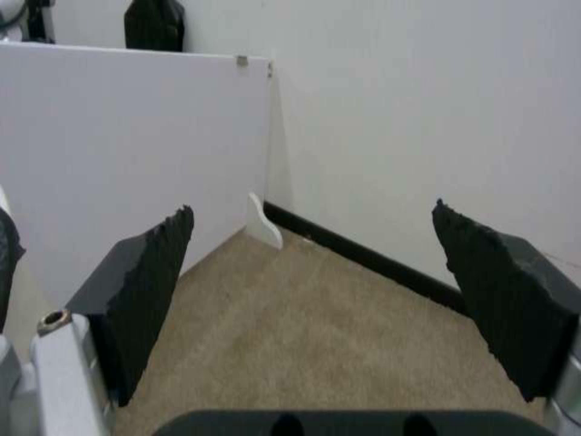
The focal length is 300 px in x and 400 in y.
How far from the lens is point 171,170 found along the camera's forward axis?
0.634 m

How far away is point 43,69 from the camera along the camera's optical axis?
1.279 feet

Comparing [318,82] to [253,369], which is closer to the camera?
[253,369]

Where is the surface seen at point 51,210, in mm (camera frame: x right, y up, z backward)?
(-362, 8, -437)

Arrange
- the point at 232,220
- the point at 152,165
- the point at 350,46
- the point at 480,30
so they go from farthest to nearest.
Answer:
the point at 232,220
the point at 350,46
the point at 480,30
the point at 152,165

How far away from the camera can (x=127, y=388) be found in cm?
7.5

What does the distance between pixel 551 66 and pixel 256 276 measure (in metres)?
0.771

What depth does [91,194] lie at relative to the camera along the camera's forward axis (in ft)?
1.595

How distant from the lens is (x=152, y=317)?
8.6 cm

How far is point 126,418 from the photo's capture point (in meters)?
0.486

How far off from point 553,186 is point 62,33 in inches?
75.61

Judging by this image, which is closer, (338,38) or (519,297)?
(519,297)

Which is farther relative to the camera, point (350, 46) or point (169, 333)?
point (350, 46)

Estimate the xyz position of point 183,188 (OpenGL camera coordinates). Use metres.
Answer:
(-0.252, 0.052, -0.680)

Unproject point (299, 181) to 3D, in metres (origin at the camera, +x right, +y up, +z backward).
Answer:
(0.026, 0.092, -0.982)

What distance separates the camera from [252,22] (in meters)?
0.911

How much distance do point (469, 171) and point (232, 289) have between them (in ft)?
2.128

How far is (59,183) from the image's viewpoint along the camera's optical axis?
43.9 cm

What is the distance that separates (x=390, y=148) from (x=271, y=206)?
43.2 centimetres

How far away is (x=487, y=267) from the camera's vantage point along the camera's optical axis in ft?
0.311

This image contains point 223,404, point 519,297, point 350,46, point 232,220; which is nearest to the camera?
point 519,297

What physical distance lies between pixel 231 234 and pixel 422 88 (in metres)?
0.614

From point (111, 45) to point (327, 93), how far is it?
984 mm
